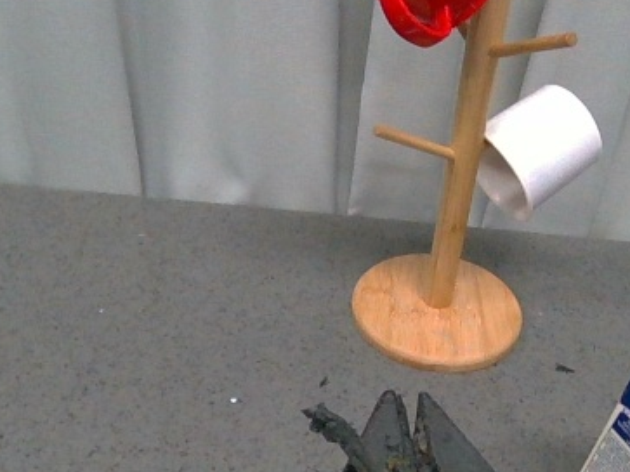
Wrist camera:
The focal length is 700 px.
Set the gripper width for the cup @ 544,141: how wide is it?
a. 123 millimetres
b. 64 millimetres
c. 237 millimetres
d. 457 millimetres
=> b.
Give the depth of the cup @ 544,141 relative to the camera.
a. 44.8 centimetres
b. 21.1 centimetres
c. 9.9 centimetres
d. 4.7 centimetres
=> a.
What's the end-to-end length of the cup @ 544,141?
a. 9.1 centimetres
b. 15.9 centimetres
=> a.
